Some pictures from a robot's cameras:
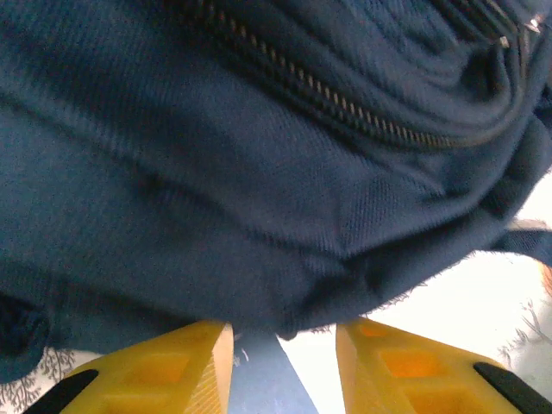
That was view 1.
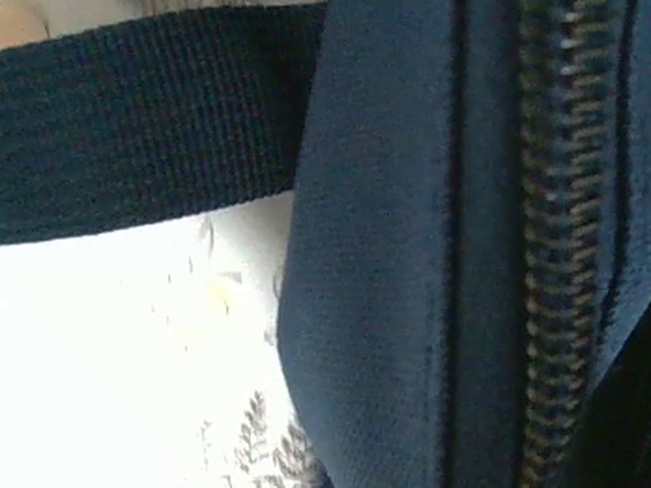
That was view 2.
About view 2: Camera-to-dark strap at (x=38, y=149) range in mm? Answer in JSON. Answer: {"answer_mm": 113}
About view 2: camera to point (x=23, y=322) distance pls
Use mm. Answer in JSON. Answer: {"answer_mm": 129}
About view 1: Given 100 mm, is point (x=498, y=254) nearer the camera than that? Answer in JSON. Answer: {"answer": false}
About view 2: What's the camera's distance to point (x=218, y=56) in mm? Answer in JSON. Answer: {"answer_mm": 117}
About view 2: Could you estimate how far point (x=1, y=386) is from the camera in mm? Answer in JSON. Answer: {"answer_mm": 130}
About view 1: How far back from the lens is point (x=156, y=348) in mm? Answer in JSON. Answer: {"answer_mm": 73}
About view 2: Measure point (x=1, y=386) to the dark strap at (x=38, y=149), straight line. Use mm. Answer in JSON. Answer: {"answer_mm": 44}
